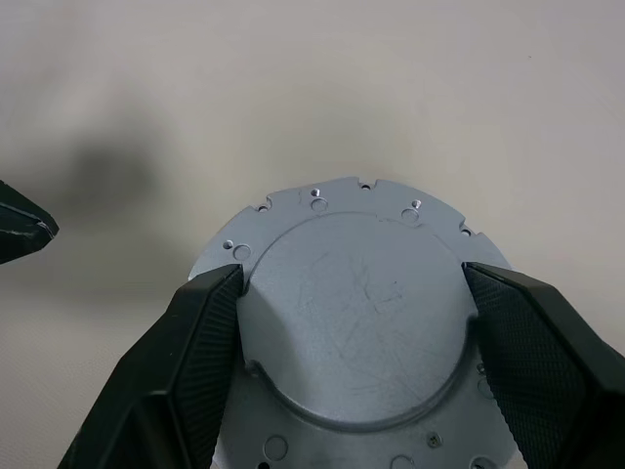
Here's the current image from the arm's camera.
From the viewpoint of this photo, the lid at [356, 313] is 4 in away.
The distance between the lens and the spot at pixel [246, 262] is 4 in.
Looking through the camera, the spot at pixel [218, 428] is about 3 in away.
